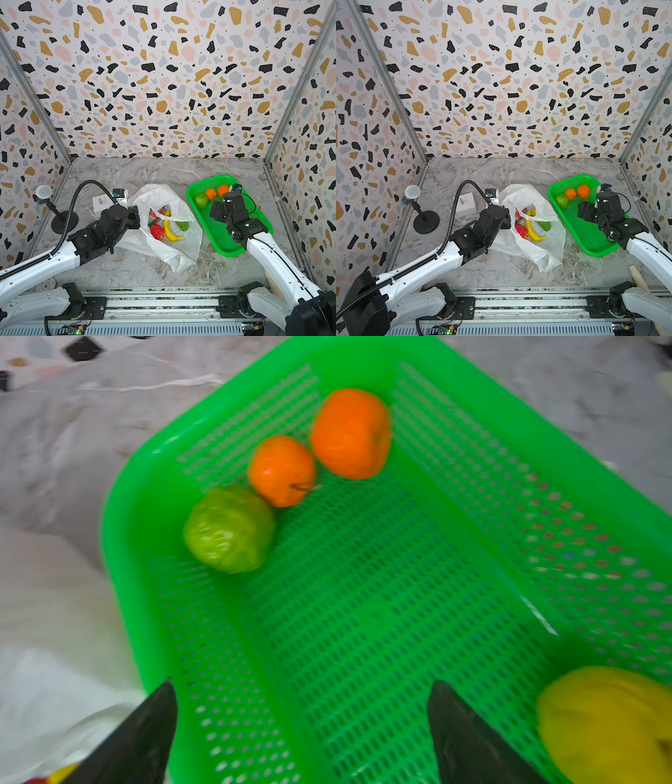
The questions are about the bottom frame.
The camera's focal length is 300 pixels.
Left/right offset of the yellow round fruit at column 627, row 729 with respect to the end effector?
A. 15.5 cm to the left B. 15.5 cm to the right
B
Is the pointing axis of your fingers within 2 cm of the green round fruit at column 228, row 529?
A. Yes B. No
B
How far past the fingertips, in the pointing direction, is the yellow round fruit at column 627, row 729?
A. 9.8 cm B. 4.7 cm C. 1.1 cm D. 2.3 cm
D
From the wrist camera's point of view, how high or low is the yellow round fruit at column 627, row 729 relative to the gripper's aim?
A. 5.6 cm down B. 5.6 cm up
A
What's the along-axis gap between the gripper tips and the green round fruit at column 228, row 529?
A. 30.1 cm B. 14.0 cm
B
